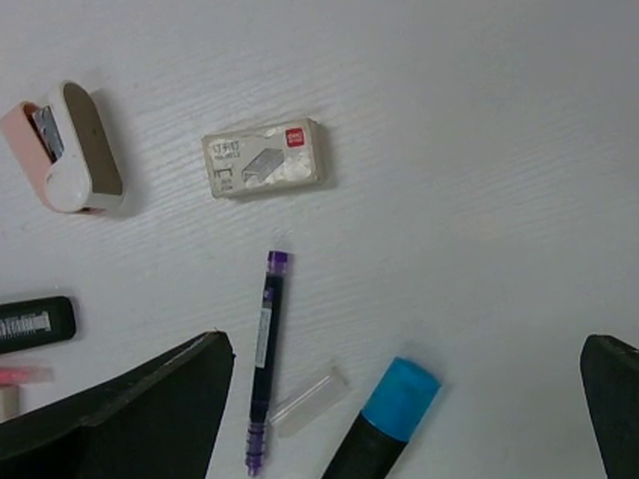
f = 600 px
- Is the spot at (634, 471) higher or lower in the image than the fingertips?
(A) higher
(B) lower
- (B) lower
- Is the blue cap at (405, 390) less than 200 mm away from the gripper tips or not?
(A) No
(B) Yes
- (B) Yes
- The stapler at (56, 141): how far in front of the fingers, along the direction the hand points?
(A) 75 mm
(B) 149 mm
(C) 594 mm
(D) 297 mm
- (B) 149 mm
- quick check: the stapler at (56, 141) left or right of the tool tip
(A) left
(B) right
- (A) left
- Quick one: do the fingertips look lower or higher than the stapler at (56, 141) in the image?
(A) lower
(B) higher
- (A) lower
